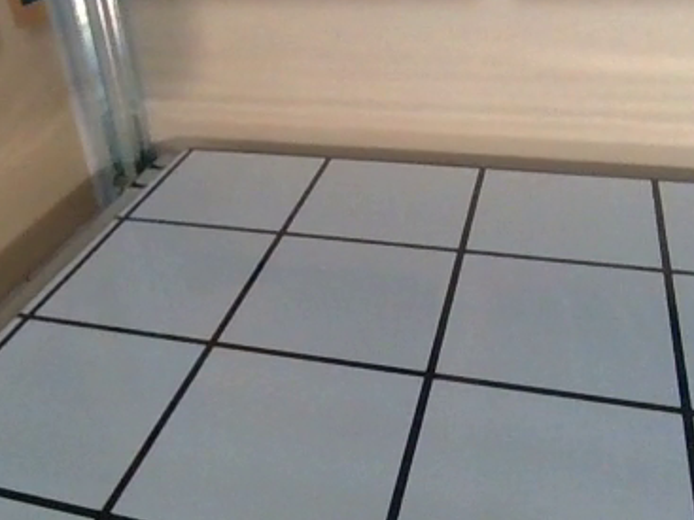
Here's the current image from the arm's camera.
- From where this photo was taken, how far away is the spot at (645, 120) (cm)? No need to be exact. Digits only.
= 46
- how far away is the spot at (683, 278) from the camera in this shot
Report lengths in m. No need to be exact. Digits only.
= 0.37
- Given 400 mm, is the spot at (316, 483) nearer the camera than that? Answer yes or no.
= yes
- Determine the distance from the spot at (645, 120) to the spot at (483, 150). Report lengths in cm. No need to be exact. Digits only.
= 10
